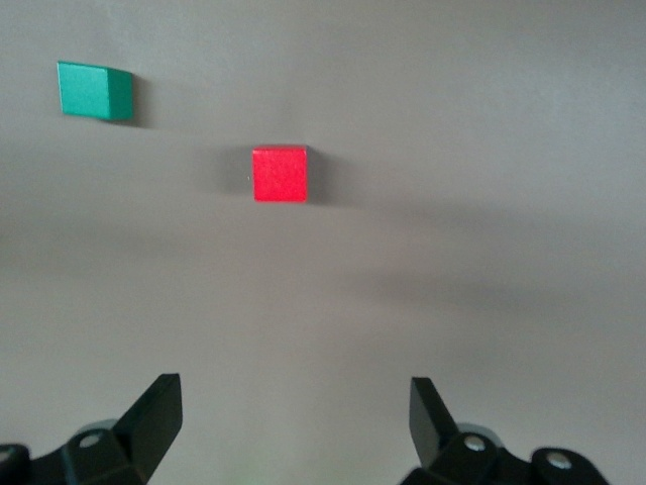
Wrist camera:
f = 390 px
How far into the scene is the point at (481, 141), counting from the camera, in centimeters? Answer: approx. 44.7 centimeters
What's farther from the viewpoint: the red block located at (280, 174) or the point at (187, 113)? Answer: the point at (187, 113)
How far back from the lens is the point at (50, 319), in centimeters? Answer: approx. 51.3 centimeters
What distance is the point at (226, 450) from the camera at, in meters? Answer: approx. 0.582 meters
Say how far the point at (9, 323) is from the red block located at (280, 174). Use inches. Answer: approx. 17.3 inches
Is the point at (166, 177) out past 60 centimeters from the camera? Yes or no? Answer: no
